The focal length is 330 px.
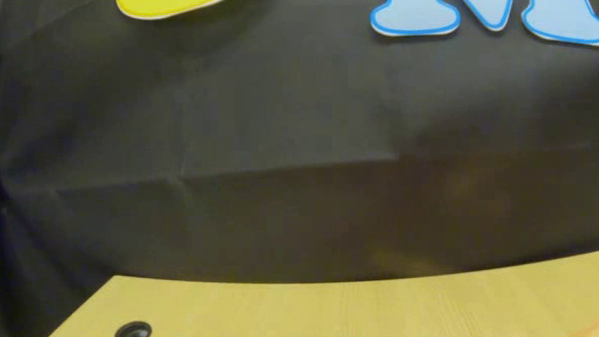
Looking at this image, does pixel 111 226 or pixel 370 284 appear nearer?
pixel 370 284

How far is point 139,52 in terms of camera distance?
1.438ft

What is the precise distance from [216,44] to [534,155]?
473 mm

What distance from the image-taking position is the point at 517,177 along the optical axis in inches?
14.68

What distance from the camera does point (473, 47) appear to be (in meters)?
0.346

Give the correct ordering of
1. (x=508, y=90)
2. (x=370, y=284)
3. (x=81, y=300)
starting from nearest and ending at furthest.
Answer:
(x=508, y=90) → (x=370, y=284) → (x=81, y=300)

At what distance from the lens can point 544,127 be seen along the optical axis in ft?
1.147

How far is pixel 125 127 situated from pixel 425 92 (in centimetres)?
44.7

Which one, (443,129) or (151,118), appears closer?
(443,129)

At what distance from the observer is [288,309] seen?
0.383 m

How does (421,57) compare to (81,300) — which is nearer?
(421,57)

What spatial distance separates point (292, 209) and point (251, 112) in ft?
0.526

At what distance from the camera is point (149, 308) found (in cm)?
40.6

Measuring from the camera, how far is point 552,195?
368 millimetres

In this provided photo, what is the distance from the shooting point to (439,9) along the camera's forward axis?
1.118ft

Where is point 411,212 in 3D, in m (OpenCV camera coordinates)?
(0.150, 0.066, 0.413)

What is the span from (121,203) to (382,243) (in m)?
0.435

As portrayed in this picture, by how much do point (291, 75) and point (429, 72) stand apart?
0.175 metres

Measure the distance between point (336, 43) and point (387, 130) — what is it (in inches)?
5.65

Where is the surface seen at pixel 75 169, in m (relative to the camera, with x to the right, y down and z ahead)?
(-0.424, -0.012, 0.508)

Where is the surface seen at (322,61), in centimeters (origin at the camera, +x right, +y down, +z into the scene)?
(2.6, -15.6, 39.4)

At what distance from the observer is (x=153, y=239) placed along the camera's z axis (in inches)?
19.78

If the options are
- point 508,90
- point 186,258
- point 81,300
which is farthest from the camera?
point 81,300
